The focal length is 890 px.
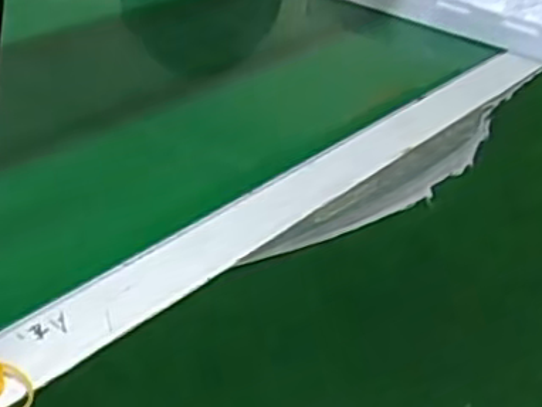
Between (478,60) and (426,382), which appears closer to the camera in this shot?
(426,382)

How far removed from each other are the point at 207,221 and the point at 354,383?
14.5cm

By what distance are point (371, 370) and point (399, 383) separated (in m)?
0.015

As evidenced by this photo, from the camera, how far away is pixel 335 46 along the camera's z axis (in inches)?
35.82

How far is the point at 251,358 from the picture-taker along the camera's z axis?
424 mm

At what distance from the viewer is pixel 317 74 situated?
0.922m

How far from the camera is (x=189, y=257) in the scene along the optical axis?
0.481 metres

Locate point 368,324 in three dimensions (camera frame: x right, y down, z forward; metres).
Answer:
(0.050, 0.062, 0.459)

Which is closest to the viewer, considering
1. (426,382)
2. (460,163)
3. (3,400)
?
(3,400)

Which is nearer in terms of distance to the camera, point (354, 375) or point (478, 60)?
point (354, 375)

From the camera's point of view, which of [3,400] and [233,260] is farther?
[233,260]

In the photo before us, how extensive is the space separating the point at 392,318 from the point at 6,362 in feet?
0.640

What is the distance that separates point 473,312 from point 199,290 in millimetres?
149

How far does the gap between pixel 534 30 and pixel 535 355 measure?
1.386 feet

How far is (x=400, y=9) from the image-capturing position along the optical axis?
86.9cm

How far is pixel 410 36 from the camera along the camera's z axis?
2.865 ft

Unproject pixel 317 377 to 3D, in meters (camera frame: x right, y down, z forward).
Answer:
(0.022, 0.082, 0.418)

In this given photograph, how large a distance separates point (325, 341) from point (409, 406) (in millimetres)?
56

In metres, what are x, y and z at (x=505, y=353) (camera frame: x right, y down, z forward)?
(0.120, 0.077, 0.450)

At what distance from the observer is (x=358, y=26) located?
894mm

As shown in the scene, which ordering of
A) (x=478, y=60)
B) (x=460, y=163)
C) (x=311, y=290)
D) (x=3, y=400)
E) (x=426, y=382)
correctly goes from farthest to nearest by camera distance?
(x=478, y=60)
(x=460, y=163)
(x=311, y=290)
(x=426, y=382)
(x=3, y=400)

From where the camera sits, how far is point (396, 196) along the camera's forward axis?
0.561 metres

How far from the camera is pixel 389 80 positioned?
0.895 meters
